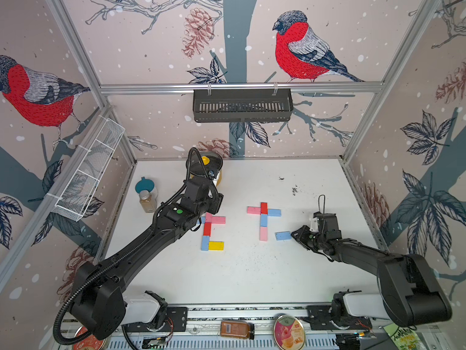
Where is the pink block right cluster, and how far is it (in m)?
(250, 210), 1.015 m
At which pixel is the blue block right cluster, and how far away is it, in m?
(277, 213), 1.000 m
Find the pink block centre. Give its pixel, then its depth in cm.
(215, 219), 98.0 cm
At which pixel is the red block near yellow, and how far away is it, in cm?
(264, 209), 101.9 cm
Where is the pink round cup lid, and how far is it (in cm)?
(289, 332), 69.2 cm
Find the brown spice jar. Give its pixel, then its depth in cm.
(148, 199), 96.3 cm
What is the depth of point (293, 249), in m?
0.903
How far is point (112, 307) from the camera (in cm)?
40.8
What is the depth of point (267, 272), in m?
0.848
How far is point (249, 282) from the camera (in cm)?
83.4
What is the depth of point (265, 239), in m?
0.930
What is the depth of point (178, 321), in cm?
73.8
